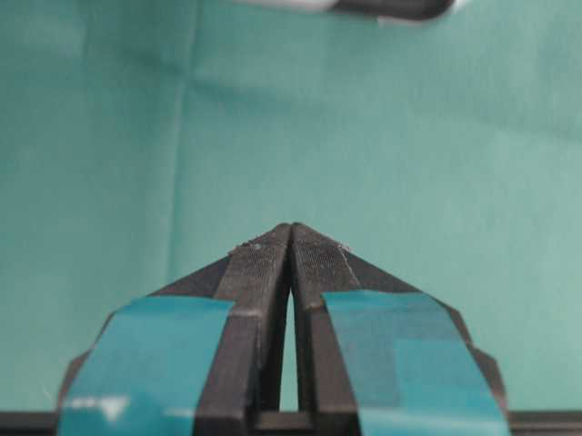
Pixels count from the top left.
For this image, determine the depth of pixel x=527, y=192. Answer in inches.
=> 11.0
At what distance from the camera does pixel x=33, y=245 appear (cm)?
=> 30.5
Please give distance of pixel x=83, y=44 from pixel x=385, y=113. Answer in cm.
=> 15.1
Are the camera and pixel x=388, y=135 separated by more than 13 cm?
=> Yes
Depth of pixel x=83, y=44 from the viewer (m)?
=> 0.283
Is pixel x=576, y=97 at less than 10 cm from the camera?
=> No
